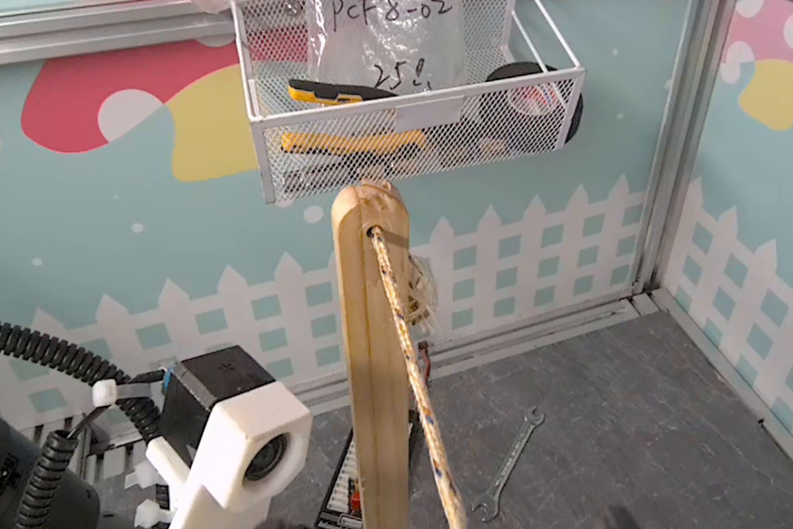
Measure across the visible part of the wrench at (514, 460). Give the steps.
Actual size ≈ 12.6 cm
Opposite edges: (480, 519), (541, 414)
Size in pixels = sqrt((541 - 480)^2 + (519 - 414)^2) = 121 px
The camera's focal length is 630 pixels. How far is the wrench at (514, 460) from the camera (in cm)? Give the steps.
Distance = focal length * actual size / size in pixels = 630 * 12.6 / 121 = 65.6 cm
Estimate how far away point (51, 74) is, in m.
0.506
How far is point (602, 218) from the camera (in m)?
0.813
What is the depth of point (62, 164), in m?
0.547
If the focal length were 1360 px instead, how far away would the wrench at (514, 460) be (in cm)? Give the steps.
Distance = focal length * actual size / size in pixels = 1360 * 12.6 / 121 = 141.6 cm
